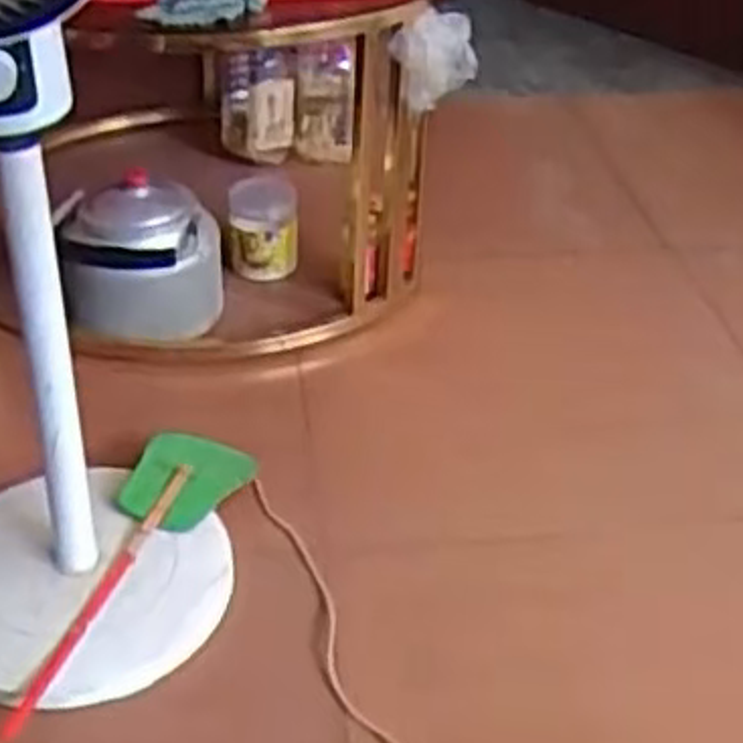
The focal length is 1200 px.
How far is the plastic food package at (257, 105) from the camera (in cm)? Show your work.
Endpoints: (259, 48), (258, 163)
True span ~ 18.5 cm
Apparent span = sqrt((259 - 258)**2 + (163 - 48)**2) = 115 px
Depth = focal length * true span / apparent span = 1200 * 18.5 / 115 = 193.0 cm
